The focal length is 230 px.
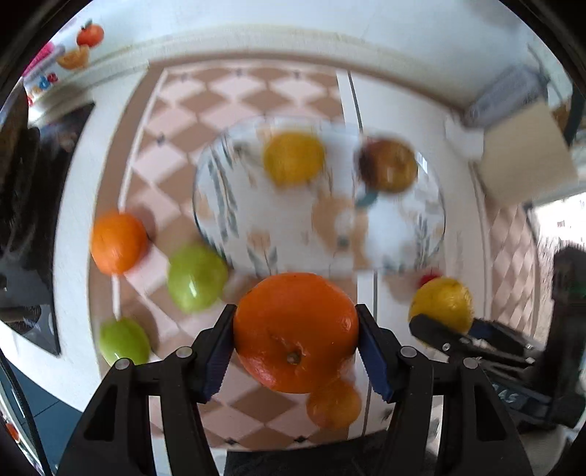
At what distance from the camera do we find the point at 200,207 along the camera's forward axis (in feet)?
0.614

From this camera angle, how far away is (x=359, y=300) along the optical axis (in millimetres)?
229

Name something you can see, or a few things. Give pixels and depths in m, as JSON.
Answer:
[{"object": "large orange", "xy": [296, 331], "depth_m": 0.085}, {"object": "yellow fruit", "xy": [293, 157], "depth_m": 0.178}, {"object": "plate", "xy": [219, 204], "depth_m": 0.203}, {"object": "green fruit", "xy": [124, 340], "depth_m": 0.145}, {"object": "brownish fruit", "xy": [387, 164], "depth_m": 0.186}, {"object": "smaller orange", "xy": [334, 405], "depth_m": 0.165}]

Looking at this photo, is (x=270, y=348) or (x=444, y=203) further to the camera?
(x=444, y=203)

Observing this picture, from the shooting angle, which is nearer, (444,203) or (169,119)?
(169,119)

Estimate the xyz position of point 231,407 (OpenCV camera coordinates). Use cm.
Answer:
(-6.9, 17.3, 19.2)

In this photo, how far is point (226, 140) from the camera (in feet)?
0.655

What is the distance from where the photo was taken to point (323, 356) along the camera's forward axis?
84 millimetres

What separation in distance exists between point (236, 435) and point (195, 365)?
217mm

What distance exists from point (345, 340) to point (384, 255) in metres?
0.157

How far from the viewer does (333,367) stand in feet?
0.285

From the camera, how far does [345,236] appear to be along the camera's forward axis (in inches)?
8.91

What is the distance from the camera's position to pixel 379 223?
23.5 cm

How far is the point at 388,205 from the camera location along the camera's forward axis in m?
0.240

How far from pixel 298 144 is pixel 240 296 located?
5.89 inches

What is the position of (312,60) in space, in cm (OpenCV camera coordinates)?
(2.8, -30.0, 26.3)

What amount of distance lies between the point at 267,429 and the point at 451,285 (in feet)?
0.793

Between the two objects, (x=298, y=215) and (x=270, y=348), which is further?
(x=298, y=215)
